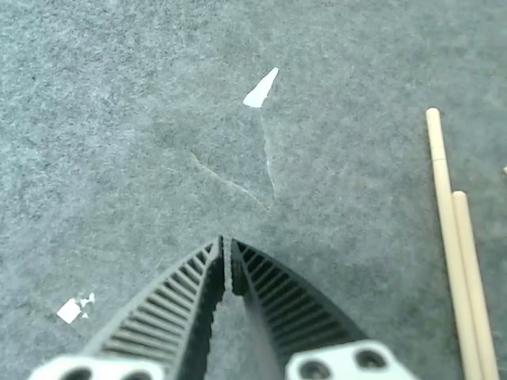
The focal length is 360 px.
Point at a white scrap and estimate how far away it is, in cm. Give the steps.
Pixel: (261, 86)
Edge pixels: (248, 106), (276, 77)
Apparent span = sqrt((276 - 248)**2 + (106 - 77)**2) = 40 px
Physical span ~ 2.1 cm
Distance = focal length * physical span / apparent span = 360 * 2.1 / 40 = 18.9 cm
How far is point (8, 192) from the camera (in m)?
0.167
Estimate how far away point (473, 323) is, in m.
0.139
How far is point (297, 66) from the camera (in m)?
0.181
